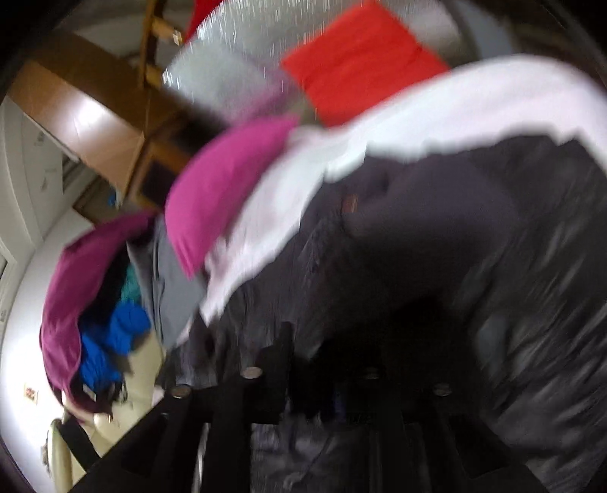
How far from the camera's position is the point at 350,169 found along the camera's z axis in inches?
14.40

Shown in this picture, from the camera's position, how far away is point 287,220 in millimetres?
460

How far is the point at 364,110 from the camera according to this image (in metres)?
0.47

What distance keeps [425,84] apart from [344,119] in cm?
23.5

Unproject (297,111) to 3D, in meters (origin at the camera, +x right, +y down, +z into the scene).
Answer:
(-0.034, -0.584, 0.738)

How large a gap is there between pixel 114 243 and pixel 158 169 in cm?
33.7

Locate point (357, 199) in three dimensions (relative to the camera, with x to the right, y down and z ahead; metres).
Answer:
(0.066, -0.088, 0.291)

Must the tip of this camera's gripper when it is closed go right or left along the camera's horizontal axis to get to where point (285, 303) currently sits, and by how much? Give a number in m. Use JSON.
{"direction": "left", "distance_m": 0.028}

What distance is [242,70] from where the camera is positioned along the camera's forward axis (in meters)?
0.59

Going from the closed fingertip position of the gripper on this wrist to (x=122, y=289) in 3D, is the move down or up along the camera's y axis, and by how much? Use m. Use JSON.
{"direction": "down", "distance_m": 0.042}

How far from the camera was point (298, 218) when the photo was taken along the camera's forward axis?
0.43m

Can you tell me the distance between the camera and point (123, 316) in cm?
57.5

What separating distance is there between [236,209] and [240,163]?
0.12m

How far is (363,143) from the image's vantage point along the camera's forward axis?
0.39m

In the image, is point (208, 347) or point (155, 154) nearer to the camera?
point (208, 347)

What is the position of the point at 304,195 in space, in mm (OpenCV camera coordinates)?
(-5, -141, 446)

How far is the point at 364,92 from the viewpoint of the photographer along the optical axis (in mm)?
454

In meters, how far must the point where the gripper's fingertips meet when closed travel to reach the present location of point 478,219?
0.16

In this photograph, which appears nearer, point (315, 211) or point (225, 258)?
point (315, 211)

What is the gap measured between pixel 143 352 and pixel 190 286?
288 mm

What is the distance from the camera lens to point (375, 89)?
437mm

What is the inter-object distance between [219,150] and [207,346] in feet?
1.31

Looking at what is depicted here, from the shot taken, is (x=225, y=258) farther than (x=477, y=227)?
Yes

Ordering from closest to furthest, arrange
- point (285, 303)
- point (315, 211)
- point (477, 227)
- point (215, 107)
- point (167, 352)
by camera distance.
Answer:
point (477, 227) < point (285, 303) < point (315, 211) < point (167, 352) < point (215, 107)

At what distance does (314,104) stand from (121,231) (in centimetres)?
79.3

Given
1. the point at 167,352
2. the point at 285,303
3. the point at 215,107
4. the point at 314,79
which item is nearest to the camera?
the point at 285,303

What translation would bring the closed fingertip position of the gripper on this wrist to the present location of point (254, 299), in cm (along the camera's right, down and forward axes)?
(-8.0, 1.3, 21.7)
